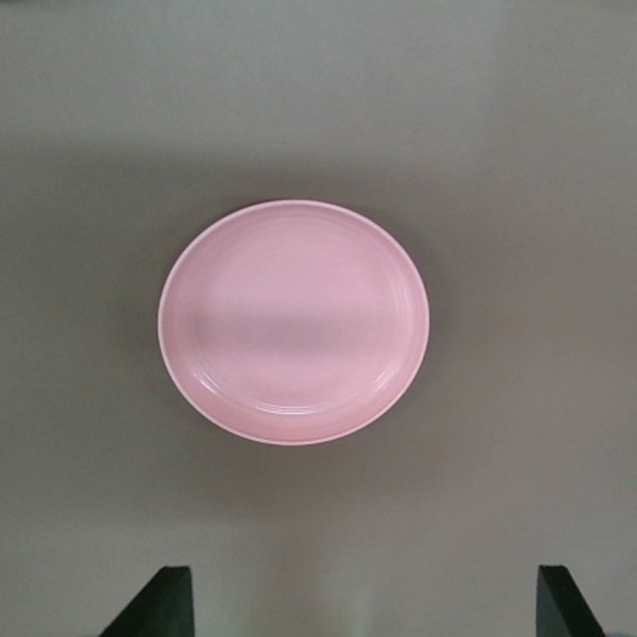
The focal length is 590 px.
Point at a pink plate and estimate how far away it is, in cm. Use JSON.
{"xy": [294, 312], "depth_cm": 45.1}
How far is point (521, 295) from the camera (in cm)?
48.9
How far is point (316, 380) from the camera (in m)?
0.480
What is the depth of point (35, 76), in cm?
34.8
